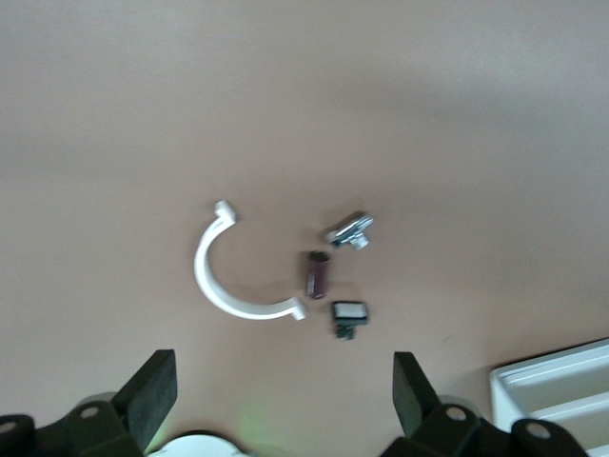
Depth of the point at column 460, row 261 from the viewer?
20.7 inches
Work out how far the point at column 522, row 68 is from the camera's viewpoint.
16.3 inches
camera to the white clip distance pls
19.9 inches
